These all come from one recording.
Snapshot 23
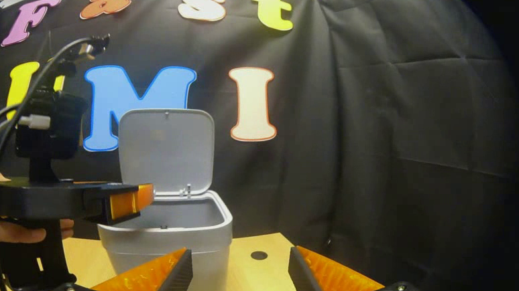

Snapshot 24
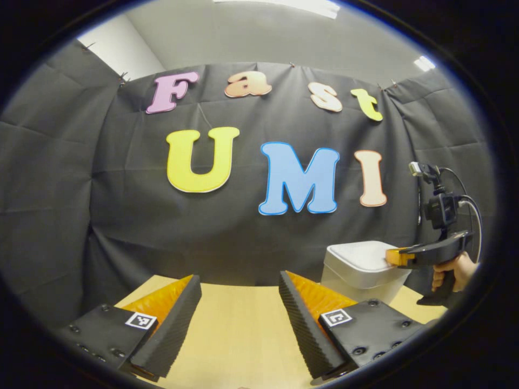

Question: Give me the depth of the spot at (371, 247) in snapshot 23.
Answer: Around 0.662 metres

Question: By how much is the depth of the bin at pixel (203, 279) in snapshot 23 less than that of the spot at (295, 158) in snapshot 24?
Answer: 0.558 metres

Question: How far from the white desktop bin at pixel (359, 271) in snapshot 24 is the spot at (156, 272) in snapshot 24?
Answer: Around 0.897 metres

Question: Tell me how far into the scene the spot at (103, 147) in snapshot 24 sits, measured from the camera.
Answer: Around 0.683 metres

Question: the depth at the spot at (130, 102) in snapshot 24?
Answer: Around 0.727 metres

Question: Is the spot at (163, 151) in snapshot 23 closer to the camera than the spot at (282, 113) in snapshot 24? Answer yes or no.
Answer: Yes

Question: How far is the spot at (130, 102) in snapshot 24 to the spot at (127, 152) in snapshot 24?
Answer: Around 0.431 metres

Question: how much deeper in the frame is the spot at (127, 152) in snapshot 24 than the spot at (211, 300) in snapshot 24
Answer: Around 0.141 metres

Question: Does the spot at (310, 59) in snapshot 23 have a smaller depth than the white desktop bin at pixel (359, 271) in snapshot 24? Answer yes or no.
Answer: No

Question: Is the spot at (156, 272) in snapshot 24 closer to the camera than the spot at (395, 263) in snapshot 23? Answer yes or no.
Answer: No

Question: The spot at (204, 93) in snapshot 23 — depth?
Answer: Around 0.647 metres

